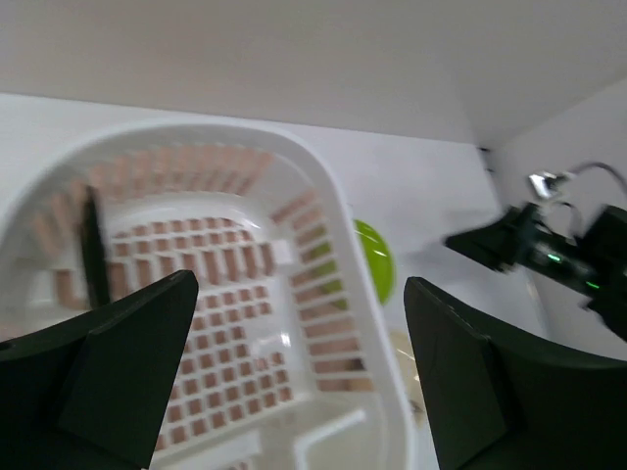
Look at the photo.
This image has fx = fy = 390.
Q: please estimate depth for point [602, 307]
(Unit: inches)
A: 18.0 inches
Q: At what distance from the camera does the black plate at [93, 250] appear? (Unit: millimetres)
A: 306 millimetres
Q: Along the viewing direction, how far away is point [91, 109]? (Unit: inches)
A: 18.9 inches
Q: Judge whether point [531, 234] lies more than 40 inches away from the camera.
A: no
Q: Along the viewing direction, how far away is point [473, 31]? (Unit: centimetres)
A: 52.0 centimetres
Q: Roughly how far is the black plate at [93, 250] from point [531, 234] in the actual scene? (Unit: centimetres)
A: 48.9 centimetres
